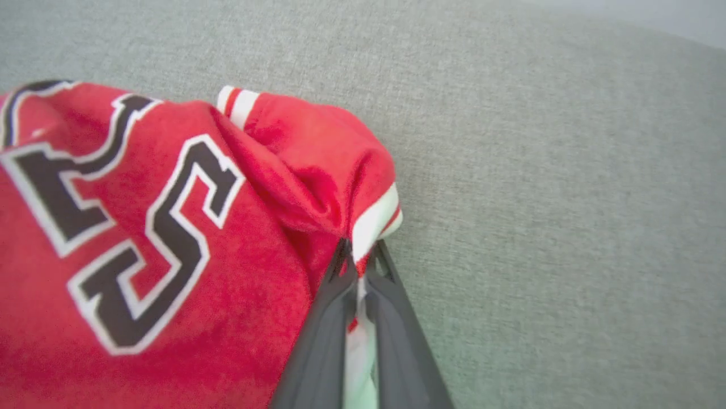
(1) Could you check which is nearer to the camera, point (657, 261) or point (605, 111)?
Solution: point (657, 261)
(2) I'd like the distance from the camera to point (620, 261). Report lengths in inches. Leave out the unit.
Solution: 5
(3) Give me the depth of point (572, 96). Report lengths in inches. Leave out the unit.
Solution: 6
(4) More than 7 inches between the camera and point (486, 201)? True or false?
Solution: False.
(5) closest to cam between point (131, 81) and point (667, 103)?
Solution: point (131, 81)
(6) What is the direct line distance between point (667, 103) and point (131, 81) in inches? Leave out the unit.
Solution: 13
